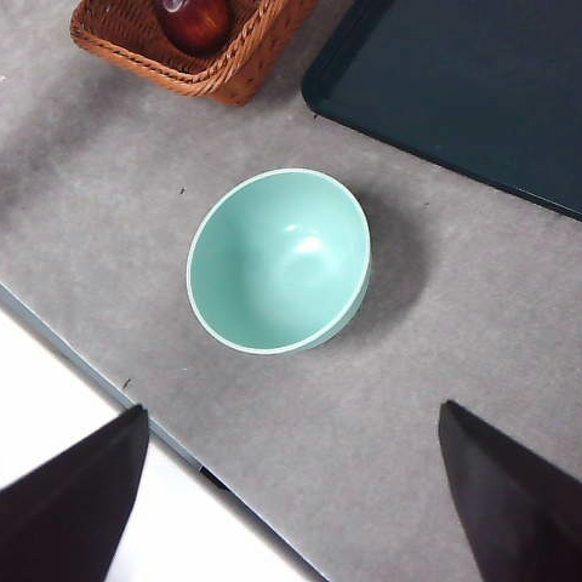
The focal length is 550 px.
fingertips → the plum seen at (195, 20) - 41.4 cm
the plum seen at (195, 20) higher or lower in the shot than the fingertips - higher
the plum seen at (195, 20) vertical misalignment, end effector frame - up 11.5 cm
